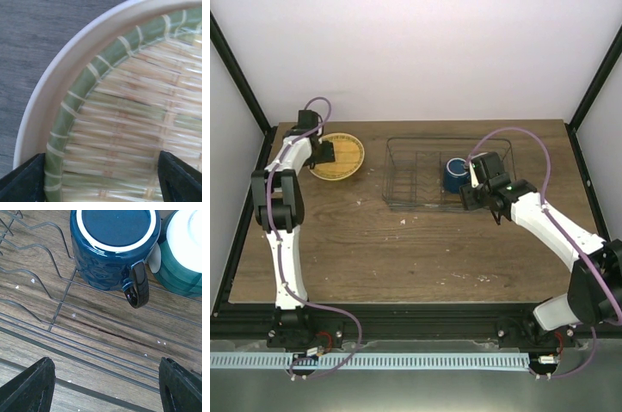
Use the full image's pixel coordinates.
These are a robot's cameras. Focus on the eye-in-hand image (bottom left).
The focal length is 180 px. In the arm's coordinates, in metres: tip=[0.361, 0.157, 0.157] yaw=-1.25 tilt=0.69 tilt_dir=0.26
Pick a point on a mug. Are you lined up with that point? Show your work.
Mug: at (114, 235)
Going straight down, the gripper lands at: (101, 357)
Gap right in the picture ≈ 0.007 m
Gap up in the picture ≈ 0.105 m
Picture right, in the arm's axes = (cos(yaw), sin(yaw)) = (cos(-1.25), sin(-1.25)) = (0.315, -0.949)
Picture up, in the arm's axes = (-sin(yaw), cos(yaw)) = (0.949, 0.315)
Move = gap right × picture right + gap up × picture up = 0.007 × (0.315, -0.949) + 0.105 × (0.949, 0.315) = (0.102, 0.026) m
Goal = tip + move = (0.361, 0.157) + (0.102, 0.026) = (0.463, 0.183) m
Distance to move = √(0.102² + 0.026²) = 0.105 m
Lined up (within 0.02 m)? 0.105 ≥ 0.02, so no
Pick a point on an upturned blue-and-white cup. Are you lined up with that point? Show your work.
Upturned blue-and-white cup: at (200, 244)
Going straight down, the gripper lands at: (101, 357)
Gap right in the picture ≈ 0.095 m
Gap up in the picture ≈ 0.111 m
Picture right, in the arm's axes = (cos(yaw), sin(yaw)) = (cos(-1.25), sin(-1.25)) = (0.315, -0.949)
Picture up, in the arm's axes = (-sin(yaw), cos(yaw)) = (0.949, 0.315)
Move = gap right × picture right + gap up × picture up = 0.095 × (0.315, -0.949) + 0.111 × (0.949, 0.315) = (0.135, -0.055) m
Goal = tip + move = (0.361, 0.157) + (0.135, -0.055) = (0.496, 0.102) m
Distance to move = √(0.135² + (-0.055)²) = 0.146 m
Lined up (within 0.02 m)? 0.146 ≥ 0.02, so no
